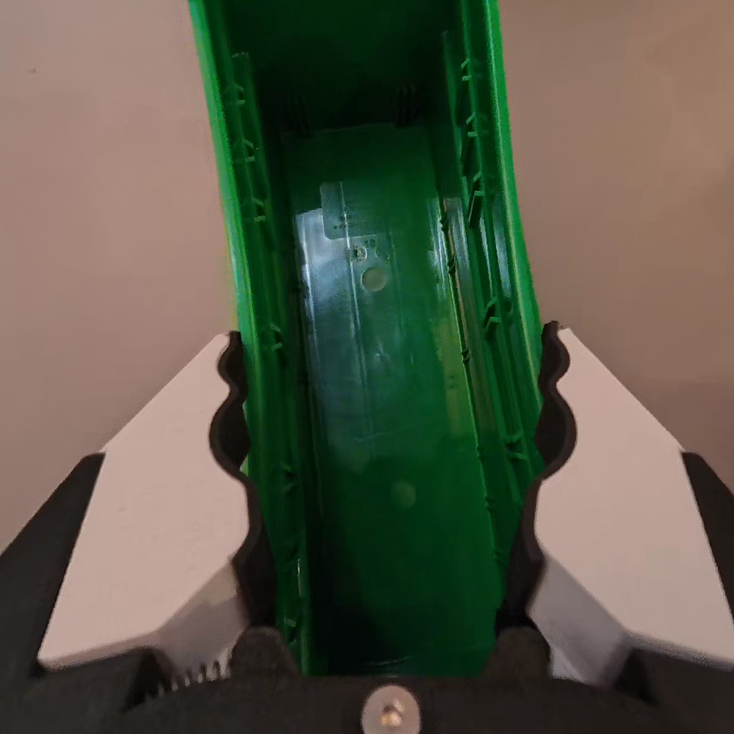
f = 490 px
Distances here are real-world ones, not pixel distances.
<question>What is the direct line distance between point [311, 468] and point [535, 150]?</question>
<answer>0.258 m.</answer>
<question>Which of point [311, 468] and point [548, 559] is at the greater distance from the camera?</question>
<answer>Point [311, 468].</answer>
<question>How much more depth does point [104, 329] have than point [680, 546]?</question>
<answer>0.239 m.</answer>
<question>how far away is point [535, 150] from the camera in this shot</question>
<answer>0.322 m.</answer>
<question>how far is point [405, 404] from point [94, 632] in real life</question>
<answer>0.164 m.</answer>
